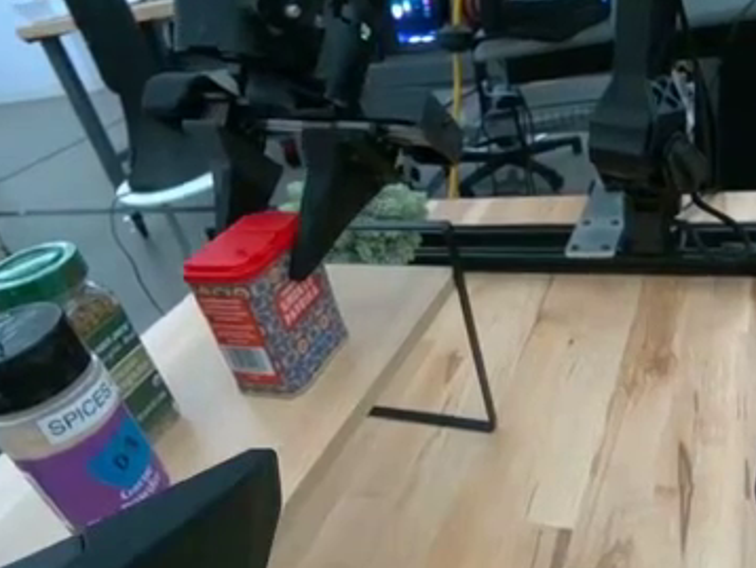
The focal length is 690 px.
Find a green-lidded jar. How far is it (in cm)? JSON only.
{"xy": [43, 273], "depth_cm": 30.3}
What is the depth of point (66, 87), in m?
2.960
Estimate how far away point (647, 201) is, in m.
0.650
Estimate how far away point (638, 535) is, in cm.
43.7
